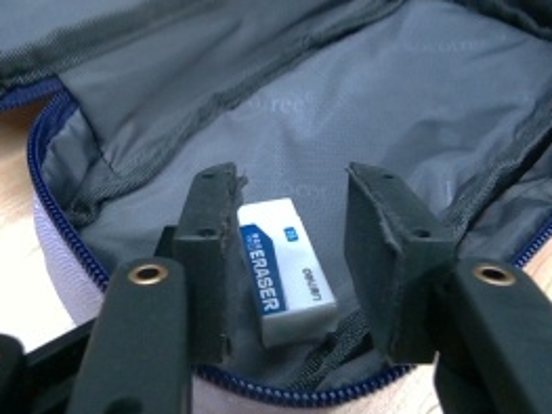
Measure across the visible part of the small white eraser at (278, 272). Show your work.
Physical span ≈ 1.5 cm
Edge pixels: (252, 278), (318, 265)
Span in pixels = √((318 − 252)² + (278 − 265)²) = 67 px
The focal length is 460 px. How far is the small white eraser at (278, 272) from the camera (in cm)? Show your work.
Depth = focal length × physical span ÷ span in pixels = 460 × 1.5 ÷ 67 = 10.3 cm
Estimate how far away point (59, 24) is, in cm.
13.6
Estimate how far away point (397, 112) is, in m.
0.173
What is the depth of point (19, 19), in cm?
15.7
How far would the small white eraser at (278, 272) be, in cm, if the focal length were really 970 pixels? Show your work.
Depth = focal length × physical span ÷ span in pixels = 970 × 1.5 ÷ 67 = 21.7 cm
